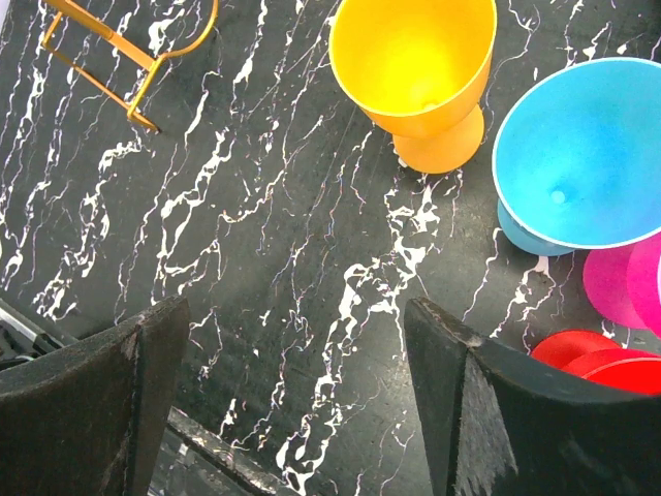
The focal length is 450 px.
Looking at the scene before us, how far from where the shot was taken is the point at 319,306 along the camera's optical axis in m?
0.408

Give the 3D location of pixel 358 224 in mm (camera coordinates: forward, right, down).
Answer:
(400, 25, -21)

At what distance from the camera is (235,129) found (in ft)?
1.465

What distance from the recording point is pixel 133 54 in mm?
471

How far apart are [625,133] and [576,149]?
31 mm

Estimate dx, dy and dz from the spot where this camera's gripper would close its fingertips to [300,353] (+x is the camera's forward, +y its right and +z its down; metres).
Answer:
(0.263, -0.016, 0.079)

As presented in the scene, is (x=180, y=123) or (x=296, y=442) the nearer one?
(x=296, y=442)

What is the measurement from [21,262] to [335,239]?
0.414m

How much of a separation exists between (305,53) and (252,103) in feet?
0.230

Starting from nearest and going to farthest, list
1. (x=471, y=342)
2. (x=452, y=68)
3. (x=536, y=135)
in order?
1. (x=471, y=342)
2. (x=536, y=135)
3. (x=452, y=68)

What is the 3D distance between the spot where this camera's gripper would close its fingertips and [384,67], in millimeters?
201

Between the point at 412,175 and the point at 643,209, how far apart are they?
0.636 feet

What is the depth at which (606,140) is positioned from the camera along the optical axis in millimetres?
251

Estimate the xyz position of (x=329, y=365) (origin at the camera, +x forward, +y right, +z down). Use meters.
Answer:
(0.402, -0.001, 0.105)

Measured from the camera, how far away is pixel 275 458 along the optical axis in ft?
1.363

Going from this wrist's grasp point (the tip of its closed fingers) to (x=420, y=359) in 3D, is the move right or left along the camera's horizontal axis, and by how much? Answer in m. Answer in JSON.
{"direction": "right", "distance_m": 0.038}

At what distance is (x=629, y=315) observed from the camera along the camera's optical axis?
325mm

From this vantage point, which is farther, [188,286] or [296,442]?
[188,286]

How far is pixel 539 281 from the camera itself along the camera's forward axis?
1.146 feet

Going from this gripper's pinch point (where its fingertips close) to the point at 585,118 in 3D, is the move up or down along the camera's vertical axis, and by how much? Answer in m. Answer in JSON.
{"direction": "up", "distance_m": 0.088}

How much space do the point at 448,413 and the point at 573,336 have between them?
0.924 feet

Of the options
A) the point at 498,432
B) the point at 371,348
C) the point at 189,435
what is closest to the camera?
the point at 498,432

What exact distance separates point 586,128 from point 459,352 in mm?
209

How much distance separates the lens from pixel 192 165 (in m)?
0.462

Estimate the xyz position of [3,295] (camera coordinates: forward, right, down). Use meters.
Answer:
(0.551, -0.415, 0.060)

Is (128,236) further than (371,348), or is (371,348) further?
(128,236)

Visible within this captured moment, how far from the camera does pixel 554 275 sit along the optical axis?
34.6 cm
